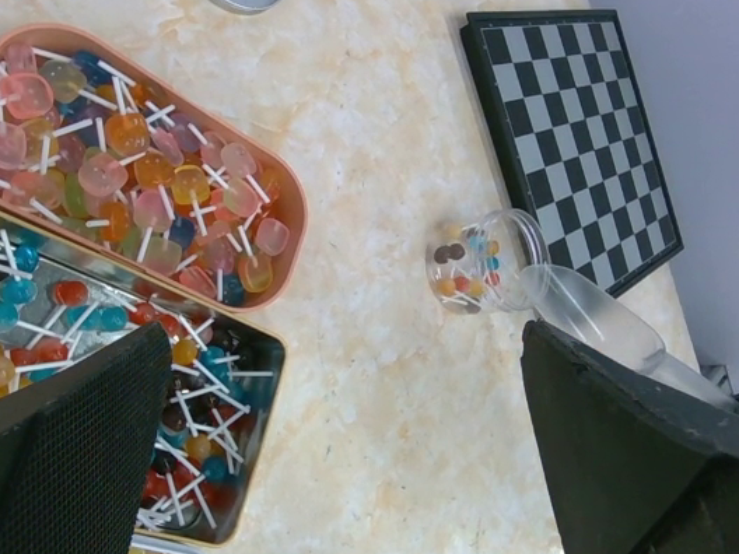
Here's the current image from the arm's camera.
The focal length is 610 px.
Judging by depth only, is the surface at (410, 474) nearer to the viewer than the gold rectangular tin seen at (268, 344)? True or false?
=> False.
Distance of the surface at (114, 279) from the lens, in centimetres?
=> Approx. 31.1 cm.
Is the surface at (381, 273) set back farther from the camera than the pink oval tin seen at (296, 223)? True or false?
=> True.
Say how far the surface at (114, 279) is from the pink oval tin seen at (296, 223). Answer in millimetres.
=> Approx. 115 mm.
